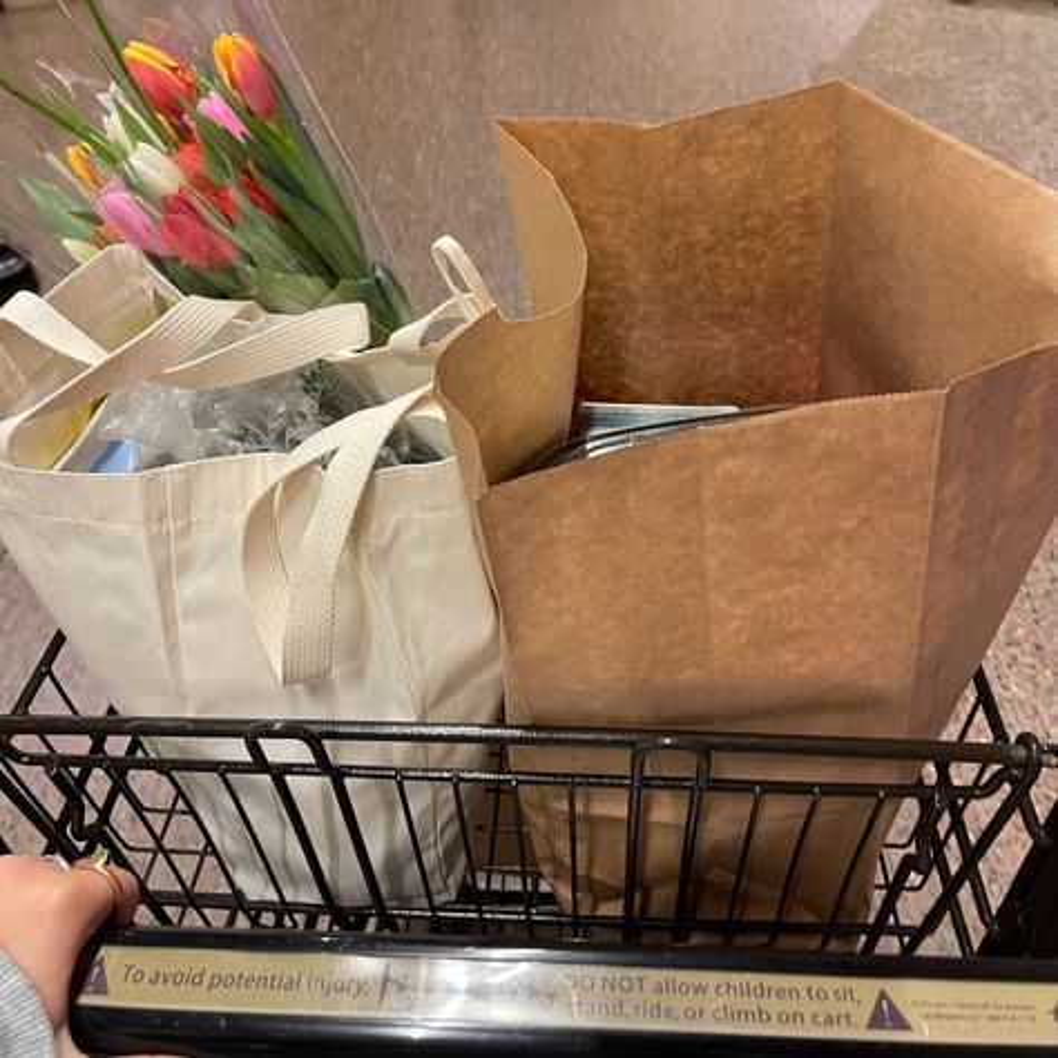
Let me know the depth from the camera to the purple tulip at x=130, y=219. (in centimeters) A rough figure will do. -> 104 centimeters
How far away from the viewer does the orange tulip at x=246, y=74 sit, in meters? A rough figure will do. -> 1.01 meters
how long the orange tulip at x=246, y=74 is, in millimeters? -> 59 millimeters
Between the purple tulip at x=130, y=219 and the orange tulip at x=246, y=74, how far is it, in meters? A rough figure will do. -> 0.11 meters
